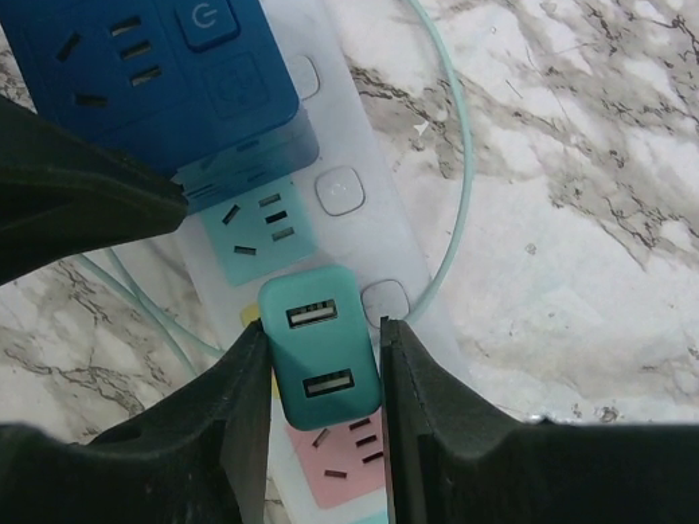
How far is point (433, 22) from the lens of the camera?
210mm

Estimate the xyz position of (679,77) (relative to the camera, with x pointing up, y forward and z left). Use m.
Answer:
(0.075, 0.209, -0.134)

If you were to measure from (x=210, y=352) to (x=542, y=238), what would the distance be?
0.142 metres

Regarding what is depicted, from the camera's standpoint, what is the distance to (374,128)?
21.1 centimetres

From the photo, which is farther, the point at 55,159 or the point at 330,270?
the point at 330,270

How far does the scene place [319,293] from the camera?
13.3cm

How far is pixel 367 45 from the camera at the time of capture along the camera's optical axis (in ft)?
0.691

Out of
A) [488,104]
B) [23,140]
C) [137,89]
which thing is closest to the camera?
[23,140]

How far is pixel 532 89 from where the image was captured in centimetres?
21.0

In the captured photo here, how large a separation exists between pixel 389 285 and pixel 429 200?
3.8 cm

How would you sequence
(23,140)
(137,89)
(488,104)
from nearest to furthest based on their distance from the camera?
1. (23,140)
2. (137,89)
3. (488,104)

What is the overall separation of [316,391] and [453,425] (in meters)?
0.063

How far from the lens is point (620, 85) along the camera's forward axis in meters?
0.209

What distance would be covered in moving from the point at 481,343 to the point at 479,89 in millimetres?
102

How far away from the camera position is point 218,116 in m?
0.122

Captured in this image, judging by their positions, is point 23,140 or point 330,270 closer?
point 23,140

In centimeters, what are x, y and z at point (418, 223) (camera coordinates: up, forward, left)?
(1.5, 21.2, -2.8)

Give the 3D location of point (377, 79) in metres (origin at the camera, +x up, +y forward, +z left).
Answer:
(0.073, 0.211, -0.011)

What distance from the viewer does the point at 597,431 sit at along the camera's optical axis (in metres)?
0.034

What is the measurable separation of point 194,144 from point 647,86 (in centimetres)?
18.4

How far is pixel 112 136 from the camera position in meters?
0.123

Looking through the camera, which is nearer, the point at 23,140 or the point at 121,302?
the point at 23,140

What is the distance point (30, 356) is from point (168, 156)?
0.143 meters
